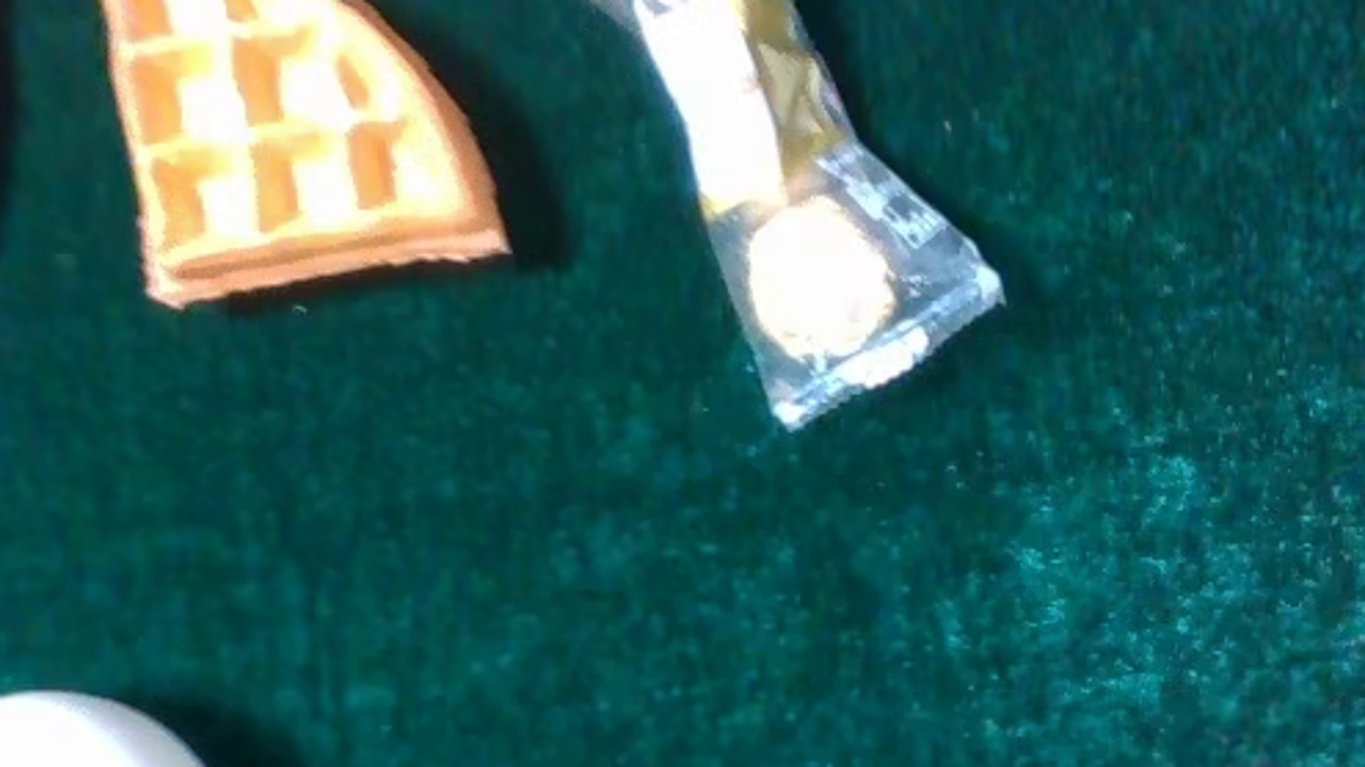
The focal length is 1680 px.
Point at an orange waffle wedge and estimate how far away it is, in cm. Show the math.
Position in the image: (304, 150)
Endpoints: (126, 124), (427, 70)
Apparent size = sqrt((427 - 126)^2 + (124 - 70)^2) = 306 px
Actual size: about 7.0 cm
Distance from the camera = focal length * actual size / apparent size = 1680 * 7.0 / 306 = 38.4 cm
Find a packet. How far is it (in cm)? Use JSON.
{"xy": [850, 274], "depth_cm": 36.5}
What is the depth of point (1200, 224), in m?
0.38
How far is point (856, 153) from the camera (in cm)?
37.0
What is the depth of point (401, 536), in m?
0.41
